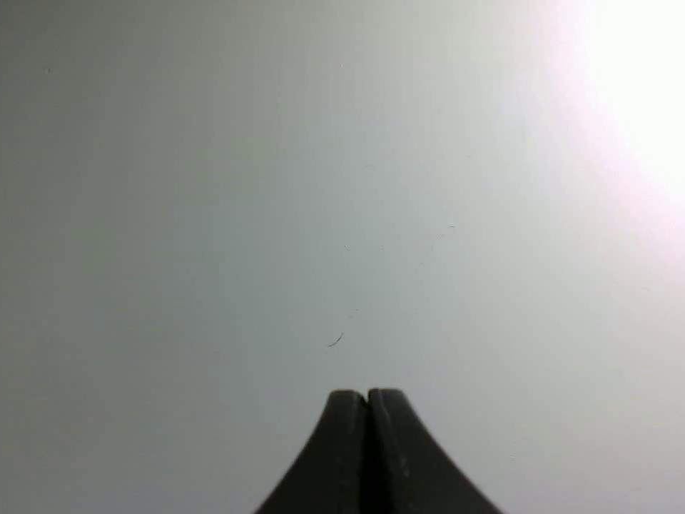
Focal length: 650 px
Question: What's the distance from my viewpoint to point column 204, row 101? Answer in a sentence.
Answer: Point column 204, row 101 appears at a camera distance of 424 millimeters.

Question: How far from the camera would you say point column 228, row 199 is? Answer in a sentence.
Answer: Point column 228, row 199 appears at a camera distance of 404 millimeters.

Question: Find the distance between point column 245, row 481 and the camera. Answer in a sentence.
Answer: Point column 245, row 481 lies at roughly 351 millimeters from the camera.

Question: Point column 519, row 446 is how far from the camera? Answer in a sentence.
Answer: Looking through the camera, point column 519, row 446 is about 386 millimeters away.

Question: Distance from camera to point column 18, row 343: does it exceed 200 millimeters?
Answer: yes

